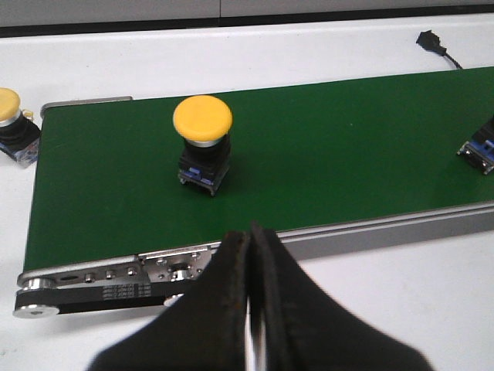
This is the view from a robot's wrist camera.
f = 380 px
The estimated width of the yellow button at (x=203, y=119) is 37 millimeters.
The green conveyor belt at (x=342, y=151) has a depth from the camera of 332 millimeters.
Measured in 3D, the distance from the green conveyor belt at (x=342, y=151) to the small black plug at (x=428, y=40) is 288 millimeters.
